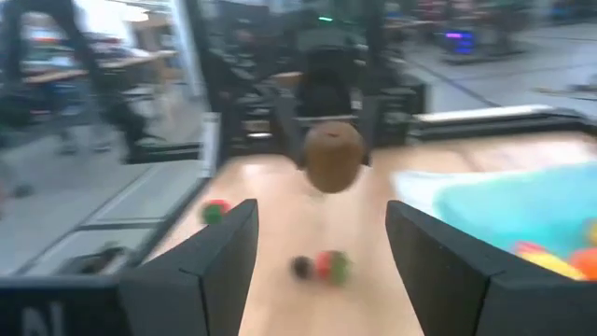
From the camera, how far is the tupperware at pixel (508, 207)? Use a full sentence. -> The tupperware at pixel (508, 207) appears at a camera distance of 340 millimetres.
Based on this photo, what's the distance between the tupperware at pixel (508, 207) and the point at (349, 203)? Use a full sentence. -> A string stretched from the tupperware at pixel (508, 207) to the point at (349, 203) would measure 199 millimetres.
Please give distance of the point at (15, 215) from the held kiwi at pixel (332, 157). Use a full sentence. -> As the crow flies, the point at (15, 215) to the held kiwi at pixel (332, 157) is 3285 millimetres.
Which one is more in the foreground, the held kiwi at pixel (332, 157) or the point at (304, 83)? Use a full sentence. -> For the held kiwi at pixel (332, 157) versus the point at (304, 83), closer to the camera is the held kiwi at pixel (332, 157).
